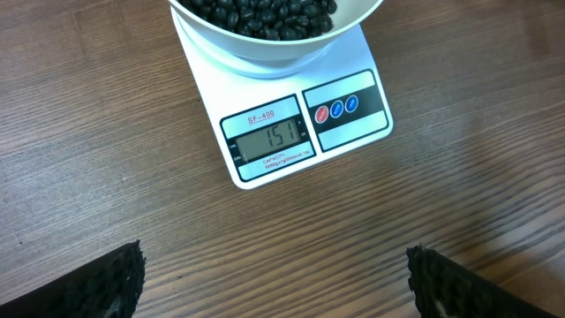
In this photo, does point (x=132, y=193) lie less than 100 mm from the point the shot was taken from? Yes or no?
no

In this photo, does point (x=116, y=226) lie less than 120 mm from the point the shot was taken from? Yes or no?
no

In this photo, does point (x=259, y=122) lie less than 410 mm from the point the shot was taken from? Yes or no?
yes

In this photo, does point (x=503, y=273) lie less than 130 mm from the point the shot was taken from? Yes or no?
no

